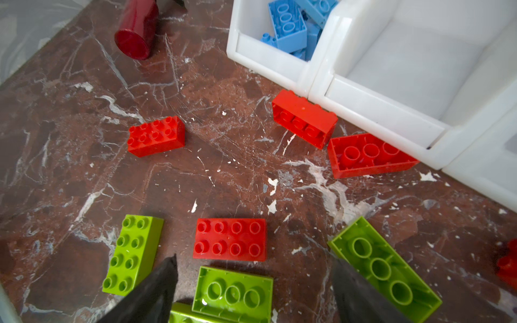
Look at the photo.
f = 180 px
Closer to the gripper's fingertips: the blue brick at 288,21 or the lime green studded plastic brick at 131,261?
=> the lime green studded plastic brick
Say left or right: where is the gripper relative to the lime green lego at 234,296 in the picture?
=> right
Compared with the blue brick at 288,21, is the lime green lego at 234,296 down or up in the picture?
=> down
